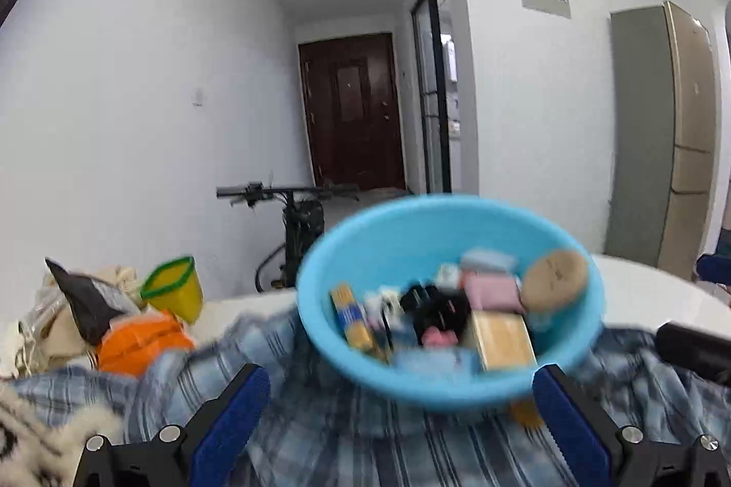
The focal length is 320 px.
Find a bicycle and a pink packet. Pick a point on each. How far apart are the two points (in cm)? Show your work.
Bicycle: at (295, 215), depth: about 98.2 cm
Pink packet: at (493, 290), depth: about 32.4 cm
Gap across the image: about 49.2 cm
Depth gap = 98.2 - 32.4 = 65.8 cm
Total distance = sqrt(gap across the image^2 + depth gap^2) = sqrt(49.2^2 + 65.8^2) = 82.2 cm
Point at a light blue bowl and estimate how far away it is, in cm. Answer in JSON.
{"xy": [393, 236], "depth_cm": 41.2}
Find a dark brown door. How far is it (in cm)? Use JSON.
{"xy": [354, 112], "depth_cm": 366.9}
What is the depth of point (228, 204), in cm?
134.7
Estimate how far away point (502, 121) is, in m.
1.423
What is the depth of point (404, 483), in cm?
23.0
